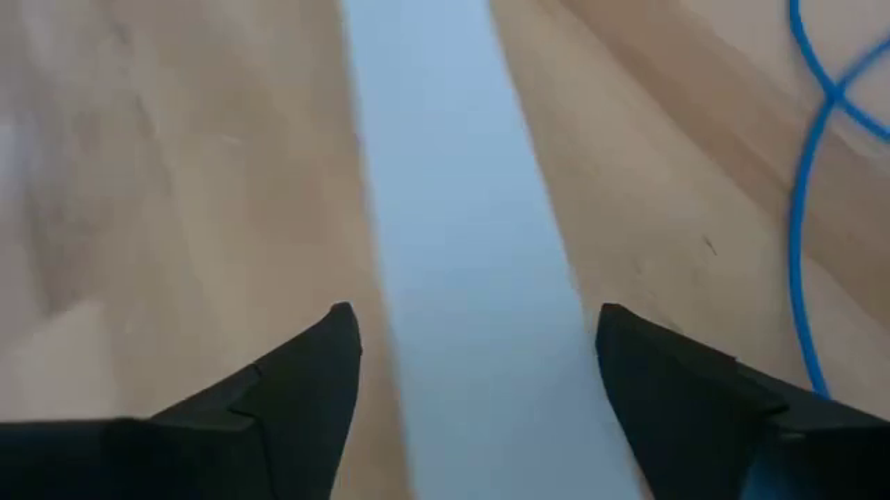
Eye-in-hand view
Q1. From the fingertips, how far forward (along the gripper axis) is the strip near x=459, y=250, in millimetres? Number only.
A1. 25

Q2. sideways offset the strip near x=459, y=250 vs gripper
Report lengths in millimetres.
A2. left 6

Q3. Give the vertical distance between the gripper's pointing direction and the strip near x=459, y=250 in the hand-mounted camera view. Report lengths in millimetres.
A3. up 11

